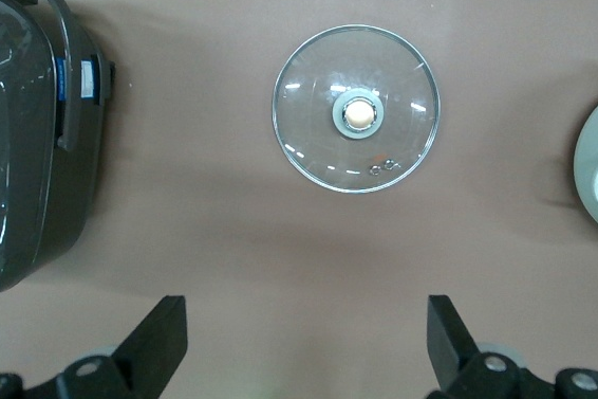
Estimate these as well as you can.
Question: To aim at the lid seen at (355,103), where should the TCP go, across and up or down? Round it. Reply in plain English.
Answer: Relative to where the gripper currently aims, the lid seen at (355,103) lies 0.04 m to the right and 0.09 m up.

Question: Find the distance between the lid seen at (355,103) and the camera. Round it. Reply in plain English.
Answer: Looking through the camera, the lid seen at (355,103) is about 0.55 m away.

